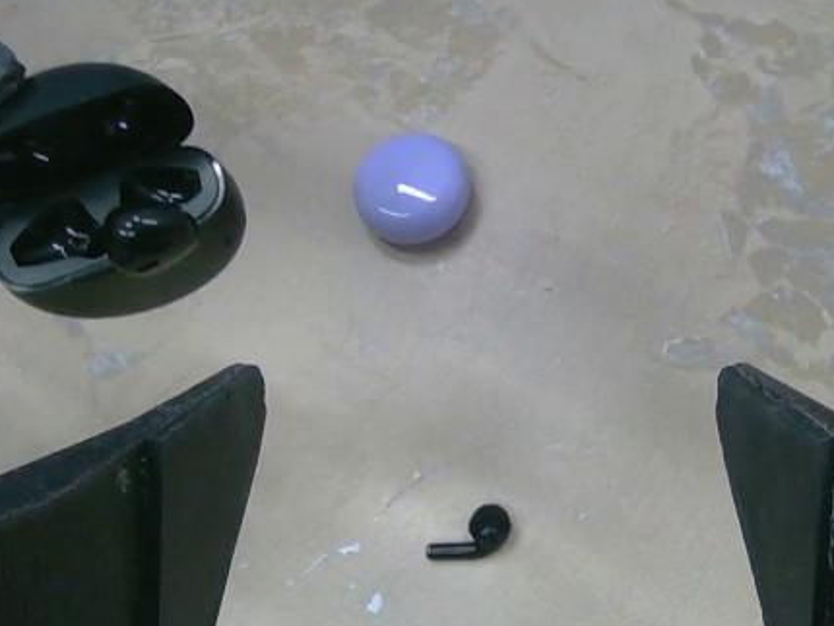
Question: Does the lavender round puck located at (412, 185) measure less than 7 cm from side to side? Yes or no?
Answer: Yes

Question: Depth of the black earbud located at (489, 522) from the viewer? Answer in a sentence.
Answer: That's 27 cm.

